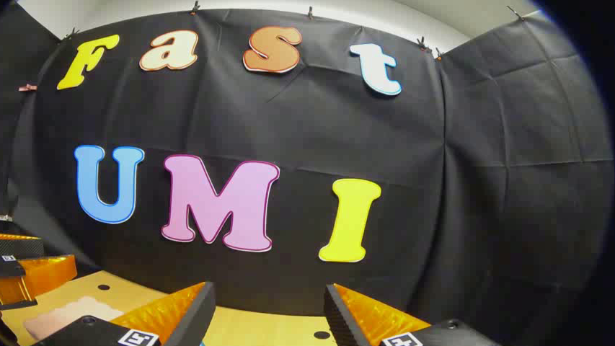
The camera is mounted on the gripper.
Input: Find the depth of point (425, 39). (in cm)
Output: 92.6 cm
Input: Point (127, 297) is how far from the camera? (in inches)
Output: 21.6 in
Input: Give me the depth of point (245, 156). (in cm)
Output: 67.5 cm
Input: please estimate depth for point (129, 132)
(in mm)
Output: 613 mm
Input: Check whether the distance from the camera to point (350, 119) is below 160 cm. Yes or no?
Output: yes
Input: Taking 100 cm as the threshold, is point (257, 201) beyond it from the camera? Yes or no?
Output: no
